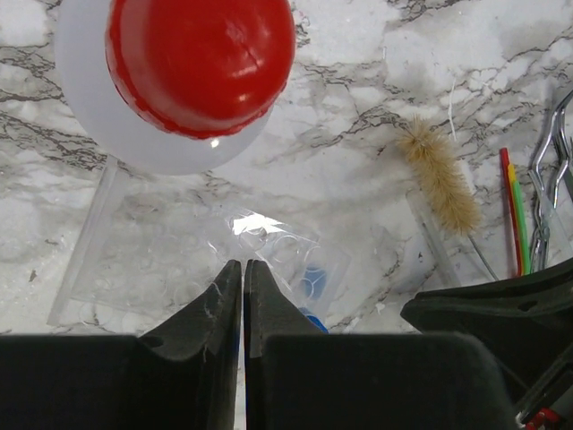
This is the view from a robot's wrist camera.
- closer to camera: point (141, 123) or point (150, 190)? Use a full sentence.
- For point (141, 123) versus point (150, 190), closer to the camera is point (141, 123).
- How far away from the viewer does the small squeeze bottle near (84, 85) sit? Use a full sentence.
- The small squeeze bottle near (84, 85) appears at a camera distance of 89 millimeters.
- What's farther from the viewpoint: point (560, 330) or point (357, 129)? Use a full sentence.
- In this photo, of point (560, 330) and point (357, 129), the more distant one is point (357, 129).
- I need to know which of point (379, 189) and point (286, 322) is farther from the camera. Use a full sentence.
- Checking point (379, 189) against point (286, 322), the farther from the camera turns out to be point (379, 189).
